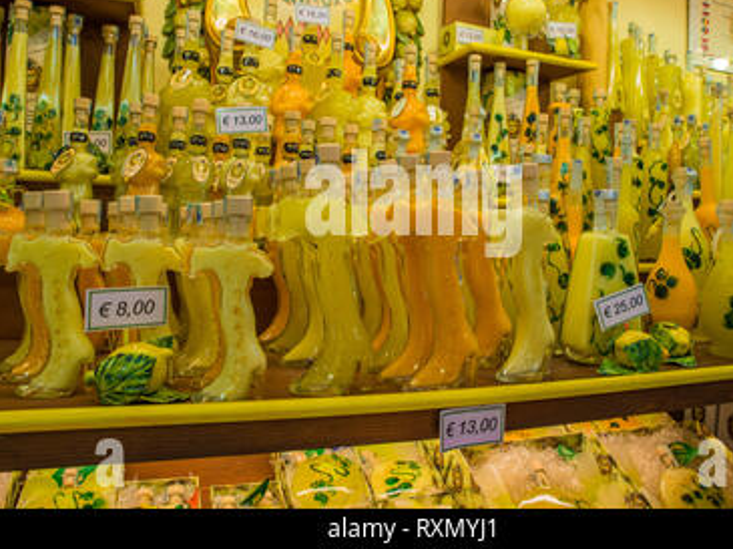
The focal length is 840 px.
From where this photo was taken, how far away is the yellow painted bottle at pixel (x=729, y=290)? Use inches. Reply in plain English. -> From the viewpoint of this photo, the yellow painted bottle at pixel (x=729, y=290) is 51.7 in away.
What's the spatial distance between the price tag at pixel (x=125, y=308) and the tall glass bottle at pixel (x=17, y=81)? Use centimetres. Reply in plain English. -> In the real scene, the price tag at pixel (x=125, y=308) and the tall glass bottle at pixel (x=17, y=81) are separated by 66.6 cm, point to point.
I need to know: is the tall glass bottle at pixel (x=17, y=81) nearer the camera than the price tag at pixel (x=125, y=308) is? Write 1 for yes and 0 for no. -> 0
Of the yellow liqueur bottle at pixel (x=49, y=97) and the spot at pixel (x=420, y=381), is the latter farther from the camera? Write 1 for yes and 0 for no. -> 0
